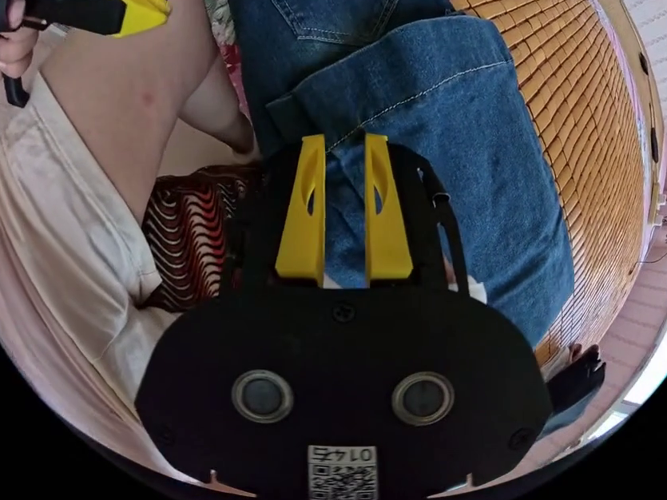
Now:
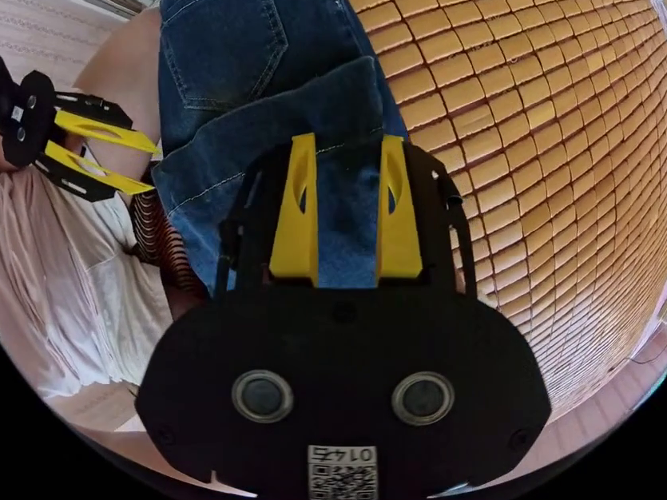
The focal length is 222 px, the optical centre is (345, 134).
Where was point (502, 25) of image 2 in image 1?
[506, 2]
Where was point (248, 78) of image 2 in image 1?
[373, 13]
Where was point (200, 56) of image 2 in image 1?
out of view
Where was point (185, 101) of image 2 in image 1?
[295, 30]
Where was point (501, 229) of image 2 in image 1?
[543, 127]
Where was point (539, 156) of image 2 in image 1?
[544, 79]
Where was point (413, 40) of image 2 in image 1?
[468, 6]
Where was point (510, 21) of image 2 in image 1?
[509, 0]
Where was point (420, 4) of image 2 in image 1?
out of view
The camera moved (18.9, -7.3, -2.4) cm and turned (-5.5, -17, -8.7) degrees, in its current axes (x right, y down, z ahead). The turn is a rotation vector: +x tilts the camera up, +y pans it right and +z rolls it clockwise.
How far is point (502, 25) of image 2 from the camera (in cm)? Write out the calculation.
Same point in image 1: (506, 2)
Lens distortion: too large to triangulate
Depth by eye: about 17.7 cm
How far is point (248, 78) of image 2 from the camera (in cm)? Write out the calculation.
Same point in image 1: (373, 13)
Lens distortion: too large to triangulate
Depth by eye: about 18.9 cm
